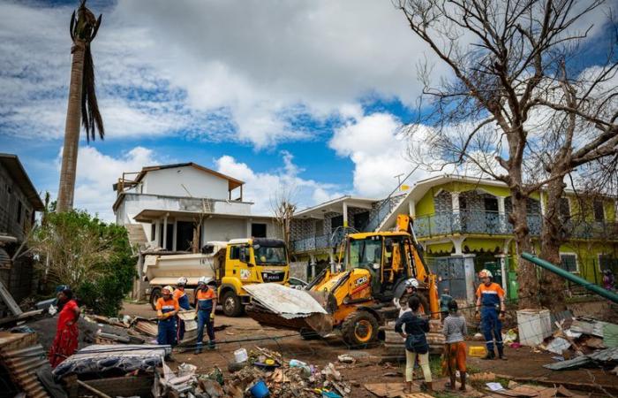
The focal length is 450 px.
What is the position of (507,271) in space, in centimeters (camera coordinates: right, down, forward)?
(938, 340, 2133)

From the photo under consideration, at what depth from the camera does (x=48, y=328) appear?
8961mm

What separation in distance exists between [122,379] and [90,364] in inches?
17.6

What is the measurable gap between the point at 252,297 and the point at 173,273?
10.4 metres

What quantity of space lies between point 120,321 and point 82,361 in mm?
7780

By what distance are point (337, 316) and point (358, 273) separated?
1.18 metres

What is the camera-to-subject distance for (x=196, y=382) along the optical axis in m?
6.63

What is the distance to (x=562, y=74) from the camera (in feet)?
34.1

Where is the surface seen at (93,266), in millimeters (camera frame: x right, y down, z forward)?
(-6280, 1965, 13117)

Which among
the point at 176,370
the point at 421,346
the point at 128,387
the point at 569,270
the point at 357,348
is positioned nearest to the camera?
the point at 128,387

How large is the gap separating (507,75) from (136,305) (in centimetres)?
1837

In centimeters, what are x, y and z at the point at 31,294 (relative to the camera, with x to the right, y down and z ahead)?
(-967, 334, 1570)

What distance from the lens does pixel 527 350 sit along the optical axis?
33.8 feet

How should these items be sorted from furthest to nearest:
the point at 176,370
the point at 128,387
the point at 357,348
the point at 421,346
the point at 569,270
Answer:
the point at 569,270 → the point at 357,348 → the point at 176,370 → the point at 421,346 → the point at 128,387

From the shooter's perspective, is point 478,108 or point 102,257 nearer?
point 478,108

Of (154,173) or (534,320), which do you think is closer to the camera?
(534,320)

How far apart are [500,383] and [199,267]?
1303 centimetres

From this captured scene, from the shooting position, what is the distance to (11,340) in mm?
5418

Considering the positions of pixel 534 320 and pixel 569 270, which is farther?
pixel 569 270

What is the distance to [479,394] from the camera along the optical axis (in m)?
6.93

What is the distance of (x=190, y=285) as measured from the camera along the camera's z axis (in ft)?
58.8

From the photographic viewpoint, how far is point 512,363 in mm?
9016

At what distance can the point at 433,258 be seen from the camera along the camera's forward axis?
21.7 metres
